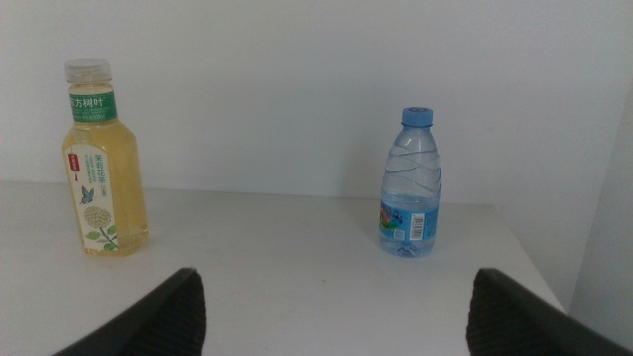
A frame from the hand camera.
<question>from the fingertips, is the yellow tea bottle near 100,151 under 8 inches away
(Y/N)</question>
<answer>N.</answer>
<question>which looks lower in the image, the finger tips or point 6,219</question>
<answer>The finger tips.</answer>
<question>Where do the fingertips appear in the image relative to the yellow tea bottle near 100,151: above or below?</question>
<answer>Below.</answer>
